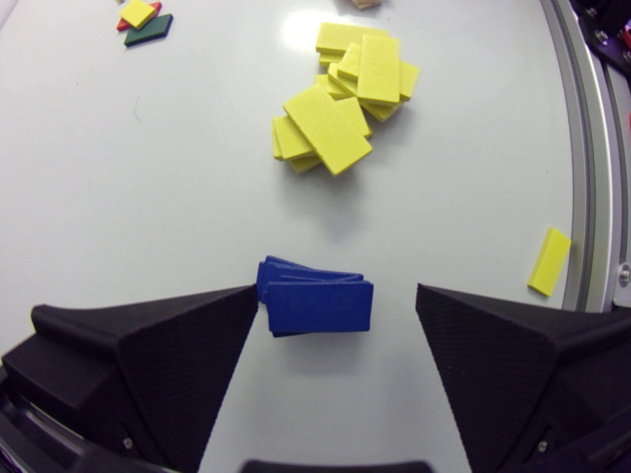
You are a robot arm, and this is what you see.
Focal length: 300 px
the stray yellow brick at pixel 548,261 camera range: 0.148 meters
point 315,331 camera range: 0.124 meters
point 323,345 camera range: 0.158 meters
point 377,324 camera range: 0.157 meters
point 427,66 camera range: 0.158 meters
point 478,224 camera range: 0.155 meters
